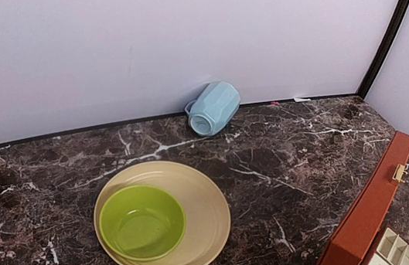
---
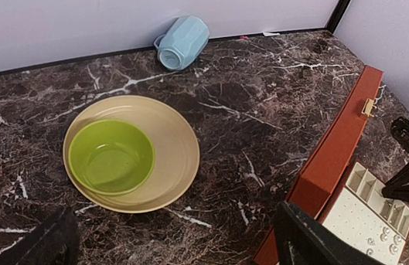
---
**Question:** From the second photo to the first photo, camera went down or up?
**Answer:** up

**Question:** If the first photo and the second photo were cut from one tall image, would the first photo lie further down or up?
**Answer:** up

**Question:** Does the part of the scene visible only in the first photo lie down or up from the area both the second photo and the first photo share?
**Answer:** up

